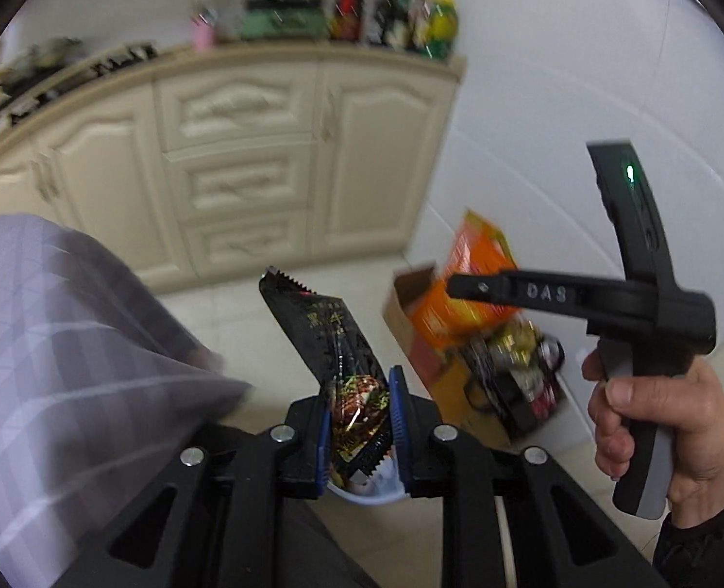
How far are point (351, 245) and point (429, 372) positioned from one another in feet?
1.772

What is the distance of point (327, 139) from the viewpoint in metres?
0.737

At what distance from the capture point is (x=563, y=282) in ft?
0.366

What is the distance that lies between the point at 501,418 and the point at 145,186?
107.1 centimetres

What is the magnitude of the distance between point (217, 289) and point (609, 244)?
1162mm

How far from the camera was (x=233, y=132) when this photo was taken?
622 millimetres

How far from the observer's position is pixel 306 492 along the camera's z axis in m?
0.065

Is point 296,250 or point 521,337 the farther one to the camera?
point 296,250

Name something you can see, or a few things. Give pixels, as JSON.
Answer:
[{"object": "black crinkled plastic snack wrapper", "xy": [332, 346]}]

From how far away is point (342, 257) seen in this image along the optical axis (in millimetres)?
1124

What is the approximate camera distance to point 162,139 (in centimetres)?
54.7

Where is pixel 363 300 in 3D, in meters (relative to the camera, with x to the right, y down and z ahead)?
(0.007, 0.023, 1.072)

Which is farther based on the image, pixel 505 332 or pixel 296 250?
pixel 296 250

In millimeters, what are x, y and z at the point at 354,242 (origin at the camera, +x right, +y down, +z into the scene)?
(-27, -188, 1086)

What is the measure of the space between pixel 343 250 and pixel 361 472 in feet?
3.367

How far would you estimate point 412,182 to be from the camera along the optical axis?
95.0cm

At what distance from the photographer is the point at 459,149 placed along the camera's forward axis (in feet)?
2.600

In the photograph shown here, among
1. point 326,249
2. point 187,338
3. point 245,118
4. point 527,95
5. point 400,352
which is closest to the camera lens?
point 187,338
